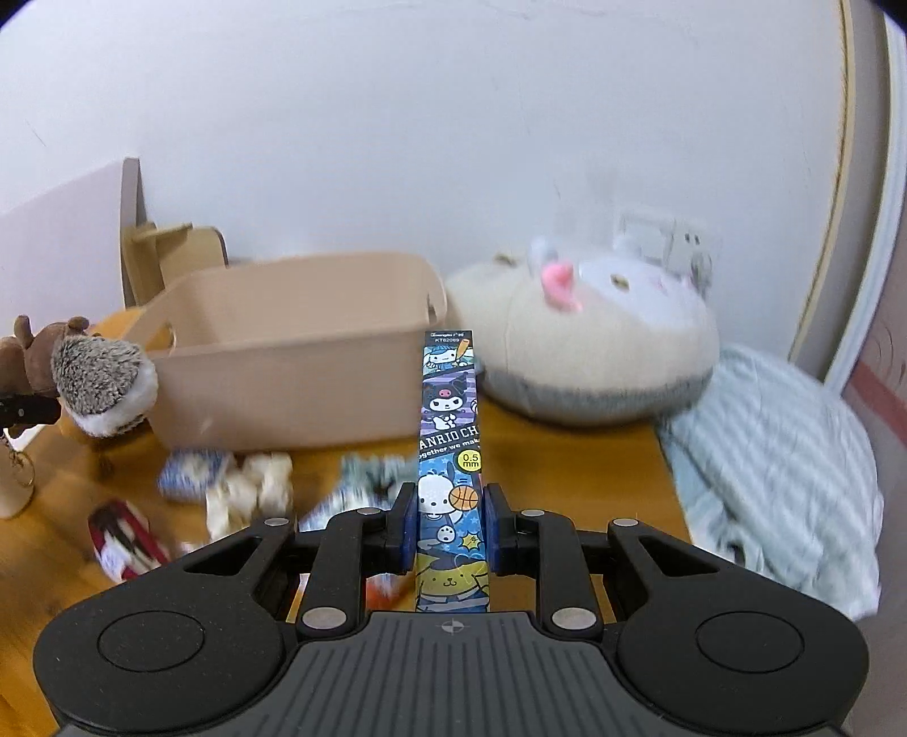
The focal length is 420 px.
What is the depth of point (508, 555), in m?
0.094
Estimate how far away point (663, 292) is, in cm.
35.6
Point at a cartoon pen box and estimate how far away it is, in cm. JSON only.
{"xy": [452, 569], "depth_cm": 11.6}
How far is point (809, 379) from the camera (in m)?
0.389
